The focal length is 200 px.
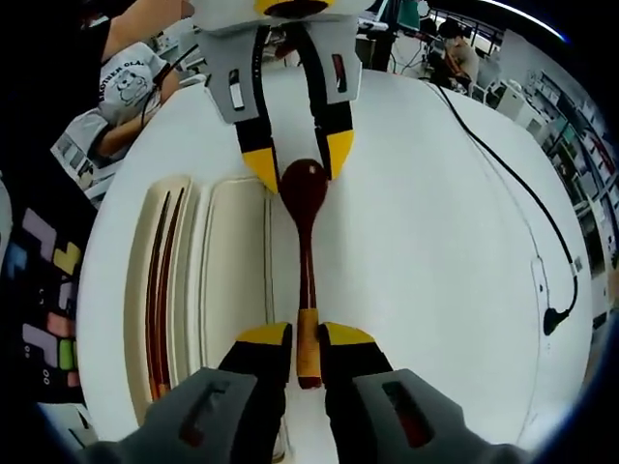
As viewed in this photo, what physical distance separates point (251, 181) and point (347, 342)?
0.500ft

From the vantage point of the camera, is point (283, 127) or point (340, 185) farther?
point (283, 127)

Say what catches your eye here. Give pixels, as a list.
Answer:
- person (126, 87)
- plug (553, 319)
- black cable (544, 210)

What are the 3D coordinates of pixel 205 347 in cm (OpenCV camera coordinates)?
(-7.2, 8.3, 11.4)

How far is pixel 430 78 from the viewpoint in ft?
3.808

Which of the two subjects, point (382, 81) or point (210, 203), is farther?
point (382, 81)

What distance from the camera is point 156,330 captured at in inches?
4.47

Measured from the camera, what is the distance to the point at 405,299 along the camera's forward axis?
12.9 cm

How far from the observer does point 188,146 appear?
0.208m

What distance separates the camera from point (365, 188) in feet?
0.565

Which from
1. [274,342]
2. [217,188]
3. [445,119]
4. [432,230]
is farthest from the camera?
[445,119]

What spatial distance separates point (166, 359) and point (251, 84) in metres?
0.199

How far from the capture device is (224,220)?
0.159 meters

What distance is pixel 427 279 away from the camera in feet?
0.442

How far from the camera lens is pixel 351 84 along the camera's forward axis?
4.14 inches

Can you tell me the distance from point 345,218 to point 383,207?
0.119ft

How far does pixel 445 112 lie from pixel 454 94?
0.183 metres

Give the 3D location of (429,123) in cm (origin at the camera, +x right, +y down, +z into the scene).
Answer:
(18.3, -16.2, 23.2)
